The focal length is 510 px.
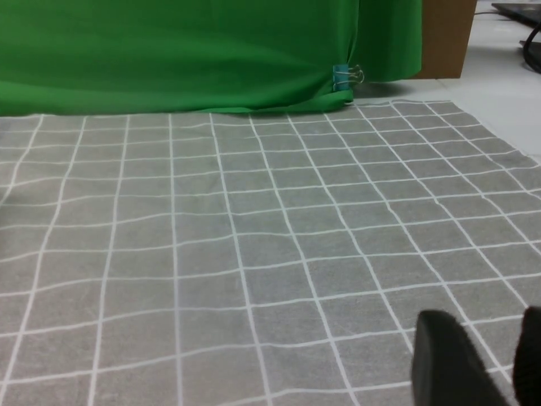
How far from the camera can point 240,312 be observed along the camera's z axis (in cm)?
31.6

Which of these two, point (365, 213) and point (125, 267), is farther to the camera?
point (365, 213)

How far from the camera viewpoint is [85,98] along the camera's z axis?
611mm

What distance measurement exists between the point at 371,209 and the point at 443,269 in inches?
3.48

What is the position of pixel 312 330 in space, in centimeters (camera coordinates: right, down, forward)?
(2.5, 7.6, 30.1)

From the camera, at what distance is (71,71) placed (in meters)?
0.603

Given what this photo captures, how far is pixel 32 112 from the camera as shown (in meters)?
0.609

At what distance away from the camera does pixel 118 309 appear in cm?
32.1

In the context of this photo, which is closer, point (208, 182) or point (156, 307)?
point (156, 307)

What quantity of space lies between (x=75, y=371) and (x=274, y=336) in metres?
0.108

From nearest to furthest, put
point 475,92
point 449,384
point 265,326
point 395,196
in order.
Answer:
point 449,384, point 265,326, point 395,196, point 475,92

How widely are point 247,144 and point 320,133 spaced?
3.21 inches

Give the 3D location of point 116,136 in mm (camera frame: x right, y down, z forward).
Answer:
(-160, -69, 547)

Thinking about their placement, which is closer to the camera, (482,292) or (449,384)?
(449,384)

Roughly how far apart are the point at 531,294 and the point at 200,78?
0.435 m

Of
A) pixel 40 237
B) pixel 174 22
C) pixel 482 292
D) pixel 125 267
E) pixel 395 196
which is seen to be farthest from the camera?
pixel 174 22

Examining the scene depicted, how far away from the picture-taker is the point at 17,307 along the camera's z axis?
1.067 ft

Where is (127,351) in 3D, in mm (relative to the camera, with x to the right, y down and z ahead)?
(-80, 84, 292)

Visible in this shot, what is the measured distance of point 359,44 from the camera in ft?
2.065

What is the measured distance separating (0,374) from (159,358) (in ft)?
0.270

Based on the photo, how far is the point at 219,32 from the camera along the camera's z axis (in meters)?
0.593

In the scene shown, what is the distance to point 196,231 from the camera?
393mm

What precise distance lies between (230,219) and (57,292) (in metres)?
0.134
